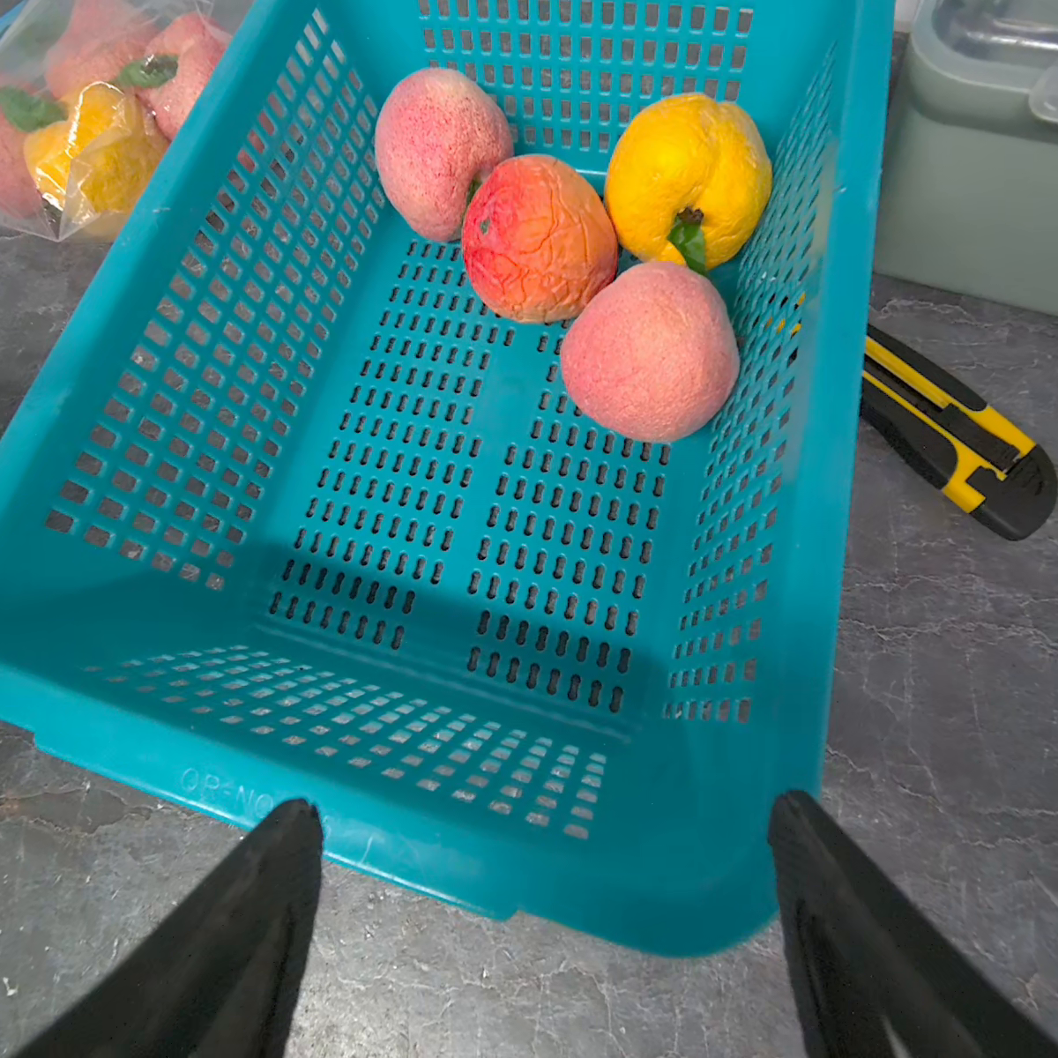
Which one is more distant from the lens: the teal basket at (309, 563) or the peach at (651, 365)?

the teal basket

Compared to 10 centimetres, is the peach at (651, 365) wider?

no

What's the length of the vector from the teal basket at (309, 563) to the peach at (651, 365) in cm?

17.9 centimetres

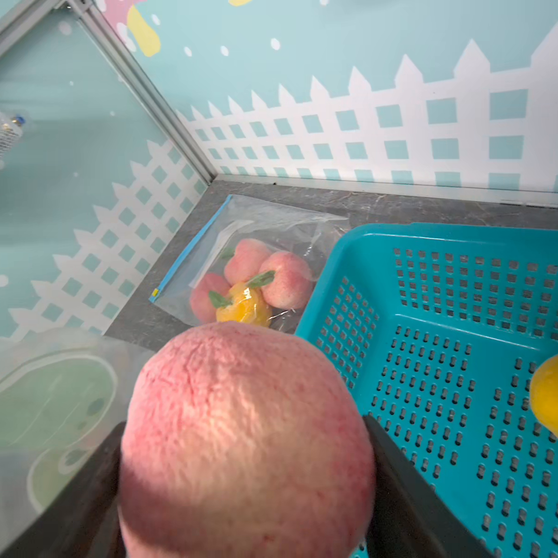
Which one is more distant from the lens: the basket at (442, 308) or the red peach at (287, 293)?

the red peach

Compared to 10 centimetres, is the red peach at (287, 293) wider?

no

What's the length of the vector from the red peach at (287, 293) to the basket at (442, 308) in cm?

19.0 centimetres

